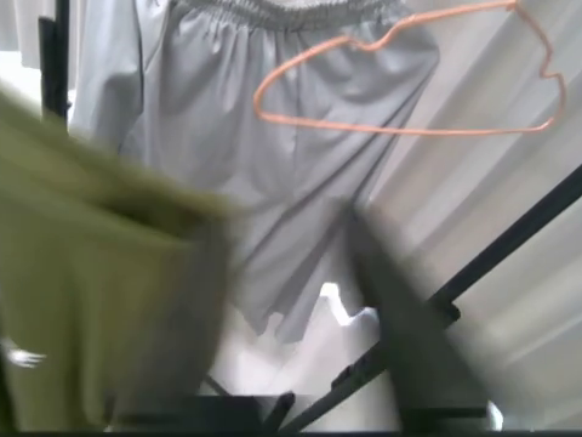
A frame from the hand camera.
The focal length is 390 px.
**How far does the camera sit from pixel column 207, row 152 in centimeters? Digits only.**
49.8

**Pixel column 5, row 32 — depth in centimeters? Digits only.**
149.2

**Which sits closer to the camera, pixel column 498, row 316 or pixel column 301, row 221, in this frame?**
pixel column 301, row 221

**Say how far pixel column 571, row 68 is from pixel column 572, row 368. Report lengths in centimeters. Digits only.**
78.5

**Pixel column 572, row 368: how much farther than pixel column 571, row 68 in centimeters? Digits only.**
29.5

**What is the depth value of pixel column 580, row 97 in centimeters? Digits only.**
84.3

